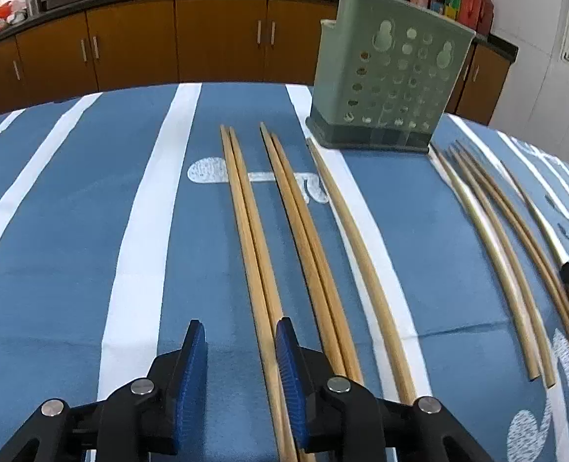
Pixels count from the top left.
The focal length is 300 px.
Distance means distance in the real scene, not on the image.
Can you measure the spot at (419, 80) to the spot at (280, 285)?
Approx. 0.212 m
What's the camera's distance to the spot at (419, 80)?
Approx. 0.224 m
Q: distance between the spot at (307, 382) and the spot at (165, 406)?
Approx. 0.039 m
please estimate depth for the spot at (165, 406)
Approx. 0.064 m
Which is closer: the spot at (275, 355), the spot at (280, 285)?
The spot at (275, 355)
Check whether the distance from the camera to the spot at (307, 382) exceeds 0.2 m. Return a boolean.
False
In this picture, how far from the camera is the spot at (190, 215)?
Approx. 0.181 m
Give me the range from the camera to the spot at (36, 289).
Approx. 0.126 m
